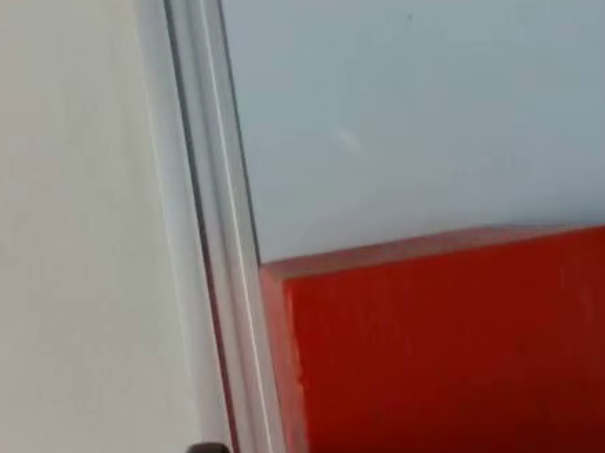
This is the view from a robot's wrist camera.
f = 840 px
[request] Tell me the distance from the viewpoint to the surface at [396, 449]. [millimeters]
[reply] 126 mm
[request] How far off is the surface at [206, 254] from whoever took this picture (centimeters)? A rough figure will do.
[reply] 19 cm
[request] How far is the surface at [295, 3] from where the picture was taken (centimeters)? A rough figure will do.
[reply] 19 cm
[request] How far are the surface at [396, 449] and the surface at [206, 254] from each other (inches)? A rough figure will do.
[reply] 3 in
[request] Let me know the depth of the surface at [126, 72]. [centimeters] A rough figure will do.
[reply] 19 cm
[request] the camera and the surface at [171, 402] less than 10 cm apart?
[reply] No
